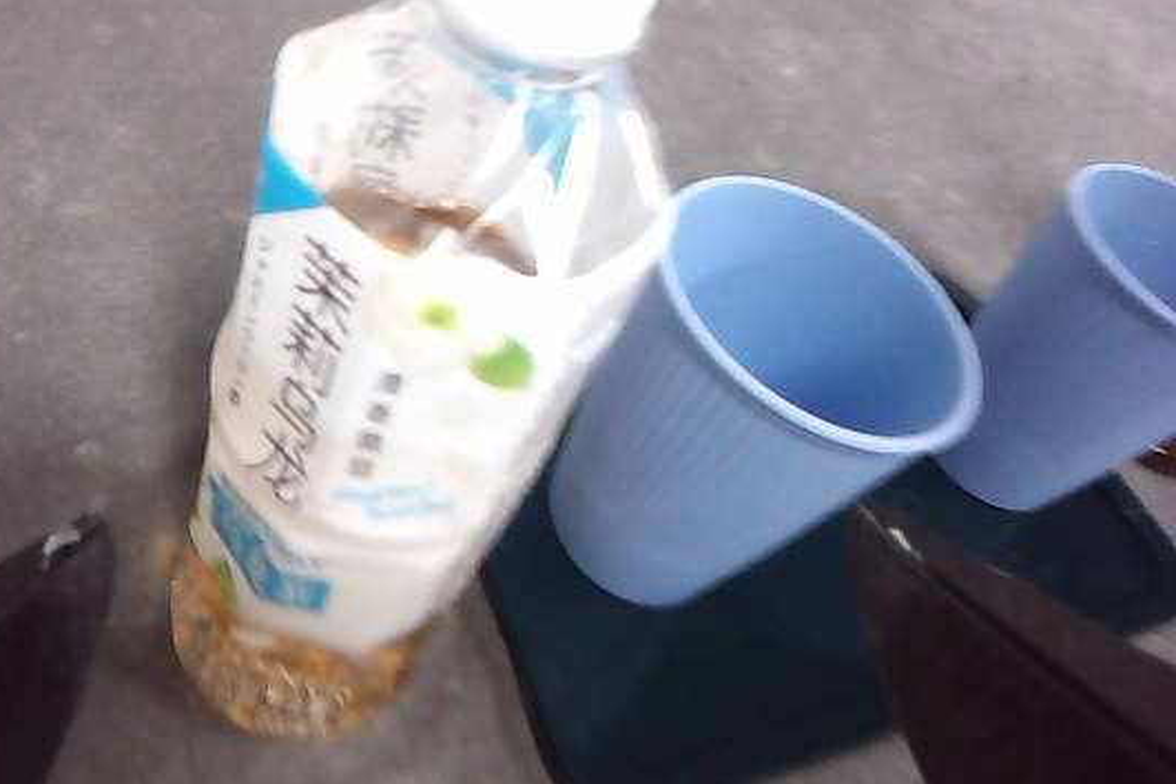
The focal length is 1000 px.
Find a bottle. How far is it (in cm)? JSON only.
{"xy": [459, 227], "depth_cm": 13.3}
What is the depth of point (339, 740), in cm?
25.3
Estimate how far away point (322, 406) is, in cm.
15.7
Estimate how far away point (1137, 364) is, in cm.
29.8
